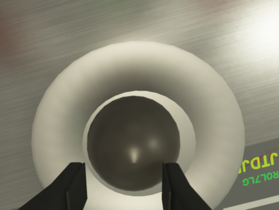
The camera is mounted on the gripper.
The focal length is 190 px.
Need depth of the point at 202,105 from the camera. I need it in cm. Approx. 16.4 cm
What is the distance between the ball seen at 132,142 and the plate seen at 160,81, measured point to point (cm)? Approx. 7.1 cm
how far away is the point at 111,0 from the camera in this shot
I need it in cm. Approx. 15.3 cm
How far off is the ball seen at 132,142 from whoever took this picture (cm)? Approx. 10.6 cm
